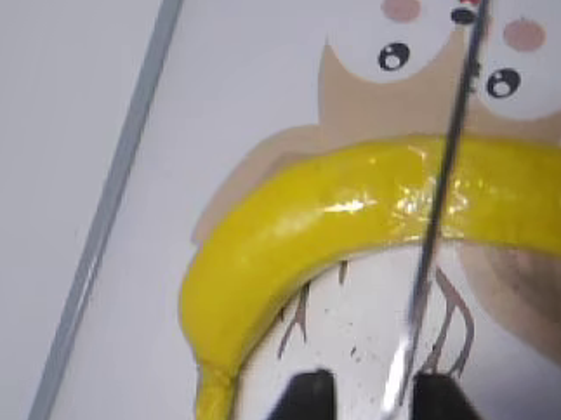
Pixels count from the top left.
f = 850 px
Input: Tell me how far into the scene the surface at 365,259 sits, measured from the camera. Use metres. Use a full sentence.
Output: The surface at 365,259 is at a depth of 0.280 metres.
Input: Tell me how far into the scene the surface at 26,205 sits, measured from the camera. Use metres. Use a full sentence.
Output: The surface at 26,205 is at a depth of 0.330 metres.
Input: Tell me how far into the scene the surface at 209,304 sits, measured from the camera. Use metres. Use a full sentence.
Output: The surface at 209,304 is at a depth of 0.266 metres.
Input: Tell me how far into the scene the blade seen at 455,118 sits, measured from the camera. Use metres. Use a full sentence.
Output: The blade seen at 455,118 is at a depth of 0.273 metres.
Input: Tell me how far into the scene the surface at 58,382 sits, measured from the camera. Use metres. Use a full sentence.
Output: The surface at 58,382 is at a depth of 0.317 metres.
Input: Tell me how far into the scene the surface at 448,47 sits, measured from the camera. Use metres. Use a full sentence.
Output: The surface at 448,47 is at a depth of 0.275 metres.
